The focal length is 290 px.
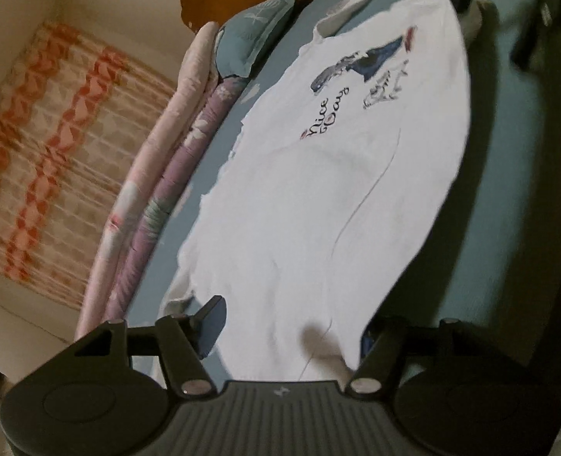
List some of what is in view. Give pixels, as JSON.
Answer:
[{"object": "white long-sleeved shirt", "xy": [323, 205]}]

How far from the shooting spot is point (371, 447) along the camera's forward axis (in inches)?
1.58

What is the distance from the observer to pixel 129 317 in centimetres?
84.4

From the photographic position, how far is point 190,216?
0.636 m

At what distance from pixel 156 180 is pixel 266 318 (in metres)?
0.917

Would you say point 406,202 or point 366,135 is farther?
point 366,135

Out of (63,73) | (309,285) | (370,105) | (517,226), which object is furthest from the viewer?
(63,73)

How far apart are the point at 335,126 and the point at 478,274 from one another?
0.192m

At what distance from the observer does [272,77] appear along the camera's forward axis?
0.653 m

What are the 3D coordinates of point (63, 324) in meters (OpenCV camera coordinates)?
(-2.080, 0.911, 2.046)

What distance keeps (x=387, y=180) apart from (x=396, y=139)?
0.125ft

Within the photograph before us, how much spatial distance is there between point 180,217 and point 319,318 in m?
0.673

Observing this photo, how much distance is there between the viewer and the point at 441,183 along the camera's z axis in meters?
0.125

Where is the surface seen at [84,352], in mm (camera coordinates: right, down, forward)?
(-62, 39, 69)

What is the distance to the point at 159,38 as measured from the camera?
1.937 metres

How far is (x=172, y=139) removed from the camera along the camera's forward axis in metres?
0.971

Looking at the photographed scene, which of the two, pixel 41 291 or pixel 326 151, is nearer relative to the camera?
pixel 326 151

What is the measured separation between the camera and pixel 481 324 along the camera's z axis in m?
0.097
